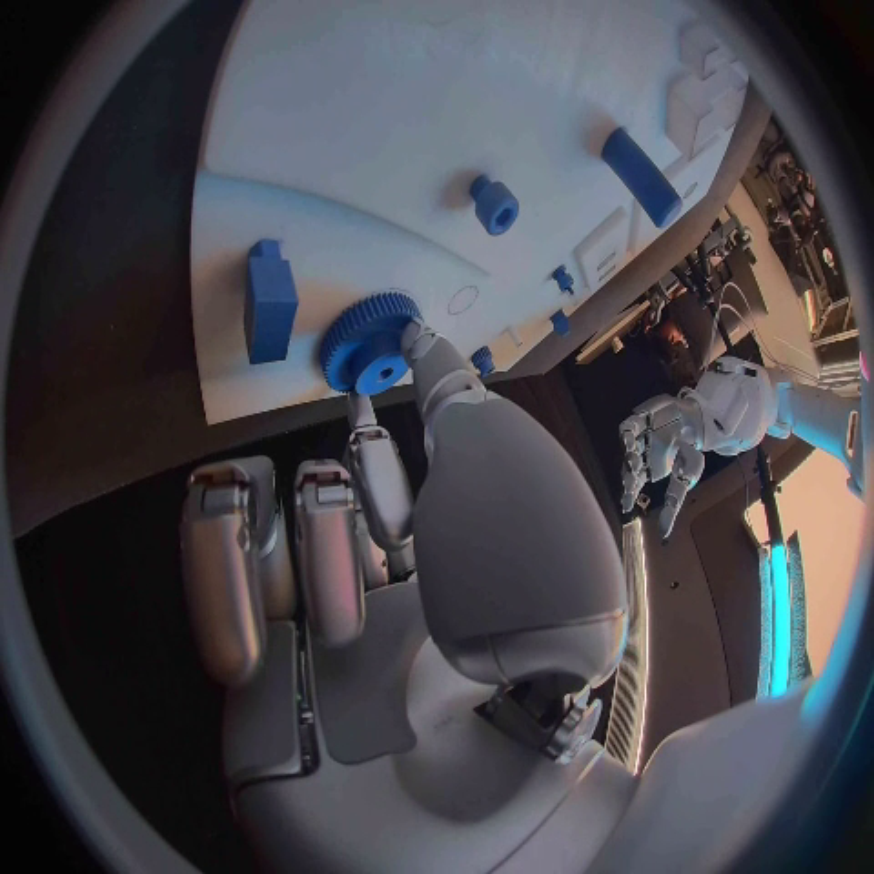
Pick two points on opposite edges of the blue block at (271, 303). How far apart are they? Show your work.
True span ≈ 3.1 cm
Edge pixels: (271, 241), (271, 361)
Span in the image = 361 - 241 = 120 px
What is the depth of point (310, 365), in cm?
12.6
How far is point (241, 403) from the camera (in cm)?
11.5
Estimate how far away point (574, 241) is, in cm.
14.6
